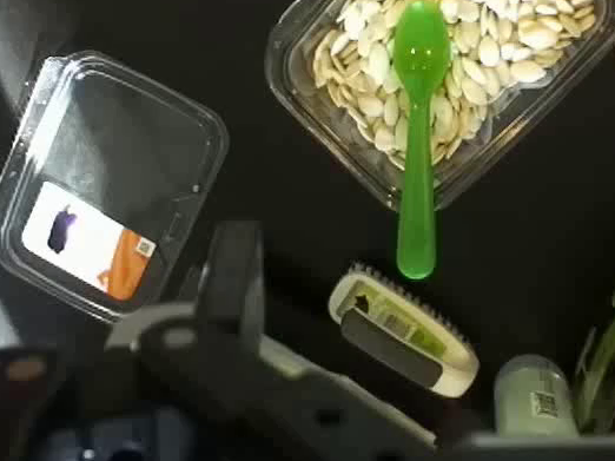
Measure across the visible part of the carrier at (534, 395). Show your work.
True size: about 4.5 cm
Endpoints: (494, 397), (570, 395)
Apparent size = sqrt((570 - 494)^2 + (397 - 395)^2) = 76 px
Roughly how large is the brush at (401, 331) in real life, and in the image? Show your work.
True size: about 10.3 cm
Endpoints: (334, 287), (472, 379)
Apparent size = sqrt((472 - 334)^2 + (379 - 287)^2) = 166 px
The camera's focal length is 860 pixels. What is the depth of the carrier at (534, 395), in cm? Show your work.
Distance = focal length * true size / apparent size = 860 * 4.5 / 76 = 50.9 cm
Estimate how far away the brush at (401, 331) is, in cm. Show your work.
Distance = focal length * true size / apparent size = 860 * 10.3 / 166 = 53.4 cm
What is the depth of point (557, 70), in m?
0.540
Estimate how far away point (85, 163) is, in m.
0.599
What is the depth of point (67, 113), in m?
0.598
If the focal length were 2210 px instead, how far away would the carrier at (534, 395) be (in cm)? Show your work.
Distance = focal length * true size / apparent size = 2210 * 4.5 / 76 = 130.9 cm
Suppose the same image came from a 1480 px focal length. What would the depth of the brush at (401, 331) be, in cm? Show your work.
Distance = focal length * true size / apparent size = 1480 * 10.3 / 166 = 91.8 cm
